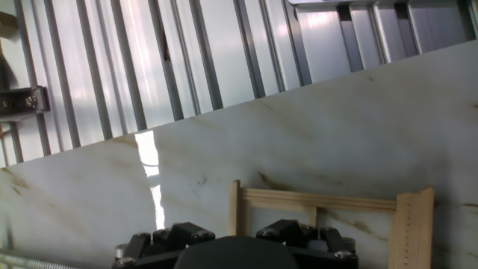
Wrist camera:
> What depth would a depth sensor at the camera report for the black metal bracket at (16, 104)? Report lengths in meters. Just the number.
0.344
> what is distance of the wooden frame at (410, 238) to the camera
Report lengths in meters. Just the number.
0.233
